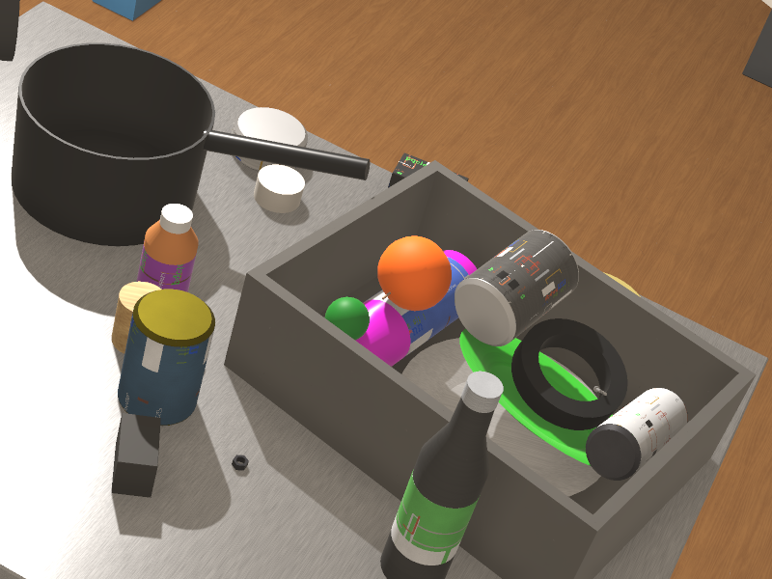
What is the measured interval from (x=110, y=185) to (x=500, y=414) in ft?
1.467

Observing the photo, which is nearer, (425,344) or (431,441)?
(431,441)

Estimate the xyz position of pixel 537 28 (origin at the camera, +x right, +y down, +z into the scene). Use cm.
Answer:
(36.3, -62.3, 388.6)

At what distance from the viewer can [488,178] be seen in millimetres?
3374

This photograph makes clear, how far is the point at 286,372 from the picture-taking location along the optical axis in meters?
1.525

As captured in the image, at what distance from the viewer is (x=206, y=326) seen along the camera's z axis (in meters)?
1.449

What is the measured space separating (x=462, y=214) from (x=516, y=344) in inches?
6.17

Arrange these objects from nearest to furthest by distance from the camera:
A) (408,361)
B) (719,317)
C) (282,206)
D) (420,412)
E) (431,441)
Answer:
(431,441), (420,412), (408,361), (282,206), (719,317)

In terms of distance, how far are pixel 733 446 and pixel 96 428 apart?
1.713 metres

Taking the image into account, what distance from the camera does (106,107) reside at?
5.849ft

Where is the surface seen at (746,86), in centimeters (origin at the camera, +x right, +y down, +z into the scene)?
(86.7, -48.9, 392.0)

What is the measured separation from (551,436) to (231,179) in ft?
1.648

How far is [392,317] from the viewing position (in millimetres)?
1584

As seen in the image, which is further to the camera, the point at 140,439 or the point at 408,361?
the point at 408,361

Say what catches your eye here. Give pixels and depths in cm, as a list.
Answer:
- bottle (444,487): 133.5 cm
- block (136,455): 140.8 cm

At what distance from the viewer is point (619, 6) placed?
4067 millimetres

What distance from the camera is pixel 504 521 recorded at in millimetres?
1427

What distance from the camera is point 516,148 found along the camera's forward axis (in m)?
3.482
